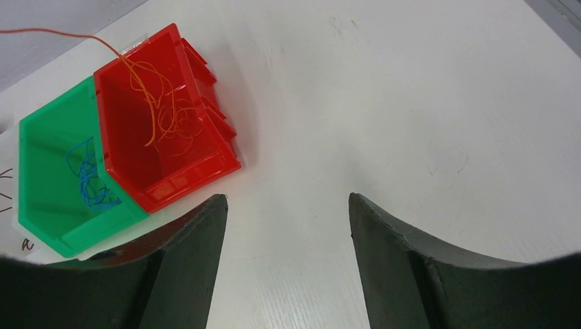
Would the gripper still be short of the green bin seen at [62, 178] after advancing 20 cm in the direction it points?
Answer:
Nope
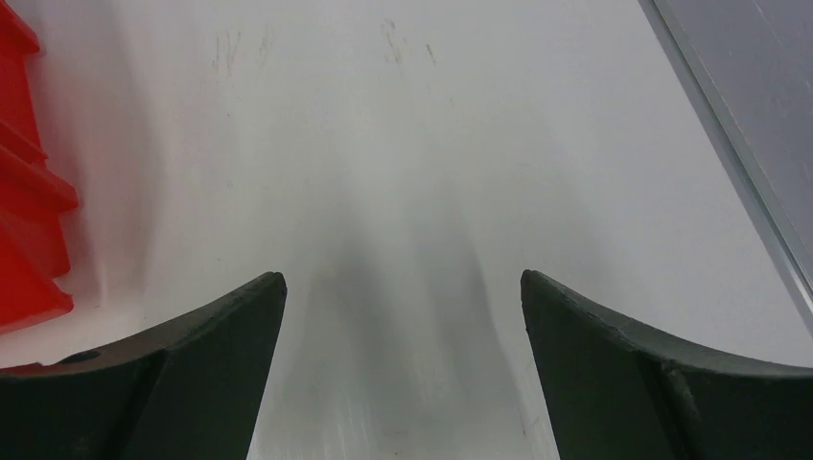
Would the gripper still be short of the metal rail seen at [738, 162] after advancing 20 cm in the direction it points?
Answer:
Nope
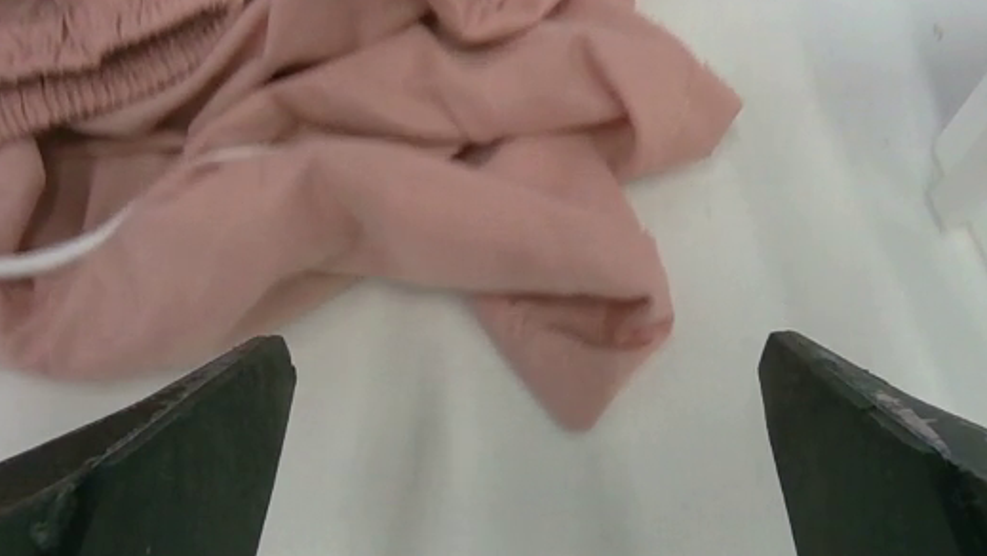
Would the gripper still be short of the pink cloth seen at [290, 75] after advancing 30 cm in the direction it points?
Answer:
Nope
